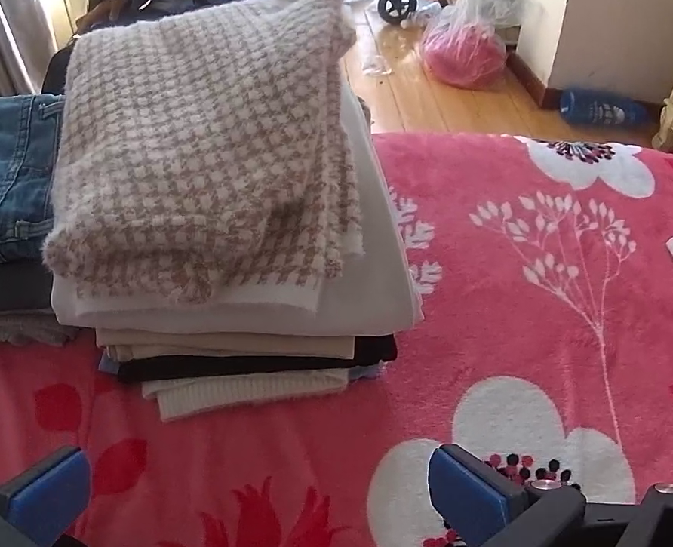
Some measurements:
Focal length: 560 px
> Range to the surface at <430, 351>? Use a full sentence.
The camera depth at the surface at <430, 351> is 46.7 centimetres.
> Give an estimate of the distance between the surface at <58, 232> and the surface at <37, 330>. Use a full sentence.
The distance of the surface at <58, 232> from the surface at <37, 330> is about 16.8 centimetres.
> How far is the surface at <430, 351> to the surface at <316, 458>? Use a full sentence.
The surface at <430, 351> and the surface at <316, 458> sit about 13.4 centimetres from each other.
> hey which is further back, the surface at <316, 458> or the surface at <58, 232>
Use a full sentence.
Of the surface at <316, 458> and the surface at <58, 232>, the more remote from the camera is the surface at <316, 458>.
